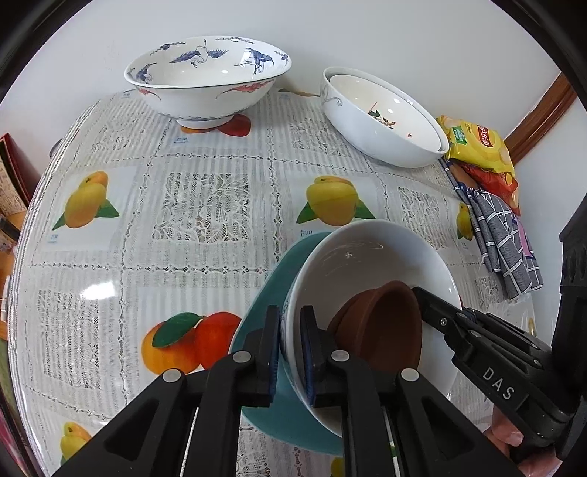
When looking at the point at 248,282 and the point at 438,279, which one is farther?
the point at 248,282

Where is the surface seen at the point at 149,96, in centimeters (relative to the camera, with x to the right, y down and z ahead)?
(-12.8, -13.2, 14.4)

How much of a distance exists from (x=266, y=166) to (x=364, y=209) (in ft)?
0.347

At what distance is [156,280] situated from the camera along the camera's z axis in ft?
0.470

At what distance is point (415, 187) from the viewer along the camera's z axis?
0.890 feet

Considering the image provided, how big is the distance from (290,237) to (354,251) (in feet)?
0.215

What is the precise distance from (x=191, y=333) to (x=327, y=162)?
214 millimetres

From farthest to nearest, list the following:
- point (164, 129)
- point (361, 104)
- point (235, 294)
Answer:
point (361, 104) → point (164, 129) → point (235, 294)

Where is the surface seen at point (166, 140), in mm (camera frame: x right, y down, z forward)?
(-136, -110, 203)

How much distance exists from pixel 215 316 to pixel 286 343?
0.257ft

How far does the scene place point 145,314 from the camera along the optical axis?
13.1cm

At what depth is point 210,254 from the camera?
0.163 m

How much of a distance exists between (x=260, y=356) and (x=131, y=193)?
7.22 inches

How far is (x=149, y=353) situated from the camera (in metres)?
0.120

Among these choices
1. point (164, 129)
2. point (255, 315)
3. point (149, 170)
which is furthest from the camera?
point (164, 129)

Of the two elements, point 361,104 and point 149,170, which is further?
point 361,104

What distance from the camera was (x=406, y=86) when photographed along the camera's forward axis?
318 mm

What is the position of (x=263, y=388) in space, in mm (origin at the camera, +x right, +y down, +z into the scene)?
(-10, 49, 63)

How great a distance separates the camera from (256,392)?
0.061 metres

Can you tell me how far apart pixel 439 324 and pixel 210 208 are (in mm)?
192

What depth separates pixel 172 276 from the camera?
14.8 centimetres

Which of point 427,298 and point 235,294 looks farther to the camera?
point 235,294

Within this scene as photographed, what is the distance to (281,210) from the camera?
0.195 meters
